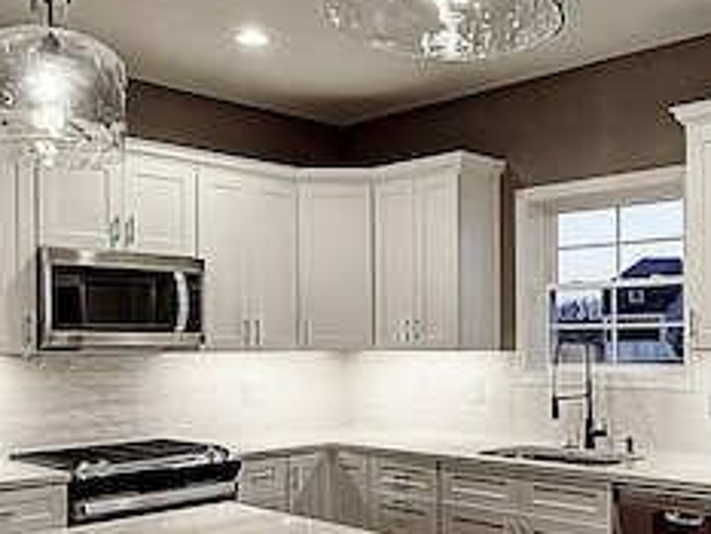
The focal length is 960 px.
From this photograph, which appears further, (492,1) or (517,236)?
(517,236)

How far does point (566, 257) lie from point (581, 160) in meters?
0.50

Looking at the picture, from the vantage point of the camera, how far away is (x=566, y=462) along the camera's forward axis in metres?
4.00

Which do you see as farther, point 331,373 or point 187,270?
point 331,373

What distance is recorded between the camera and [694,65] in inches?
159

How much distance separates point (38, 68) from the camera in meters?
2.21

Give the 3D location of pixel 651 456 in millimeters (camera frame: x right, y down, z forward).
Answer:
(1288, 820, 4003)

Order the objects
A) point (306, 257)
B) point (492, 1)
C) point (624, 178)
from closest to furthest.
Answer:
point (492, 1) → point (624, 178) → point (306, 257)

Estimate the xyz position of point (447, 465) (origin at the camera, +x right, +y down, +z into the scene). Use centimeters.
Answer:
(41, 88, 417)

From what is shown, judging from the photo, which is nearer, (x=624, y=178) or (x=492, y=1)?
(x=492, y=1)

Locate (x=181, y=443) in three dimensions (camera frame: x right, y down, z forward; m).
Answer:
(-0.81, 0.85, 4.62)

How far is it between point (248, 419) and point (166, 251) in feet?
3.60

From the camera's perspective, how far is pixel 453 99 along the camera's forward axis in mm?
5155

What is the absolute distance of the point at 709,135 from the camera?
3597mm

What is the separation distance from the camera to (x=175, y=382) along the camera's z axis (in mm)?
4927

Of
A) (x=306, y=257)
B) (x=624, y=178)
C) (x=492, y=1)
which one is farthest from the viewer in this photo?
(x=306, y=257)

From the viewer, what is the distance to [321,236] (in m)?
5.07

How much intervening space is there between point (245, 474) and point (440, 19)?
306cm

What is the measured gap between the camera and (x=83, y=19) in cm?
404

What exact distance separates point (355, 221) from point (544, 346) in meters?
1.18

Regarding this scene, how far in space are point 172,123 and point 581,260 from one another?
2132mm

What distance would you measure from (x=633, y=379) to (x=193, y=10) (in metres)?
2.39

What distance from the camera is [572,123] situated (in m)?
4.53
